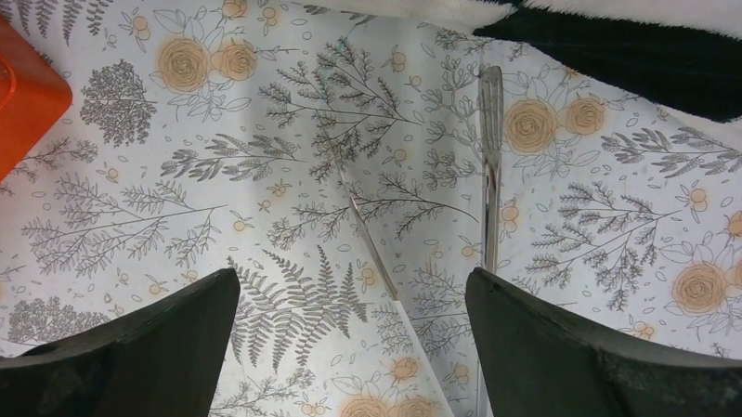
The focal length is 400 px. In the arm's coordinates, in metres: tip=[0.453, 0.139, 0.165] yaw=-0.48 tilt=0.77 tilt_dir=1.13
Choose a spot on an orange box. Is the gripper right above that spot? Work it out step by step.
Orange box: pixel (24, 102)
Where the gripper would land: (360, 229)
Gap right in the picture ≈ -0.227 m
Gap up in the picture ≈ 0.092 m
Picture right, in the arm's axes = (cos(yaw), sin(yaw)) = (cos(-0.48), sin(-0.48)) = (0.887, -0.462)
Picture up, in the arm's axes = (-sin(yaw), cos(yaw)) = (0.462, 0.887)
Move = gap right × picture right + gap up × picture up = -0.227 × (0.887, -0.462) + 0.092 × (0.462, 0.887) = (-0.159, 0.186) m
Goal = tip + move = (0.453, 0.139) + (-0.159, 0.186) = (0.294, 0.325) m
Length of the move = √((-0.159)² + 0.186²) = 0.245 m
Lined up (within 0.02 m)? 0.245 ≥ 0.02, so no
